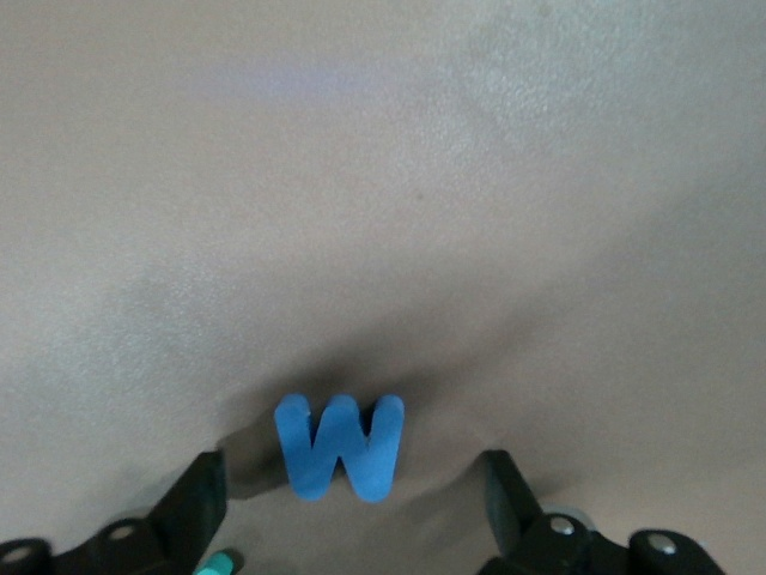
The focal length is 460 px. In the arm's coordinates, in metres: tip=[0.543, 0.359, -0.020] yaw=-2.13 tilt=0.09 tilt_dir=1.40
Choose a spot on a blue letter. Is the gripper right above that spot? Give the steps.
Blue letter: pixel (368, 455)
Where the gripper would land: (354, 457)
Error right in the picture ≈ 0.007 m
Error up in the picture ≈ 0.015 m
Picture right, in the arm's axes = (cos(yaw), sin(yaw)) = (cos(-2.13), sin(-2.13)) = (-0.531, -0.848)
Picture up, in the arm's axes = (-sin(yaw), cos(yaw)) = (0.848, -0.531)
Move = error right × picture right + error up × picture up = 0.007 × (-0.531, -0.848) + 0.015 × (0.848, -0.531) = (0.009, -0.014) m
Goal = tip + move = (0.543, 0.359) + (0.009, -0.014) = (0.552, 0.345) m
Distance to move = √(0.009² + (-0.014)²) = 0.017 m
Lined up (within 0.02 m)? 0.017 < 0.02, so yes
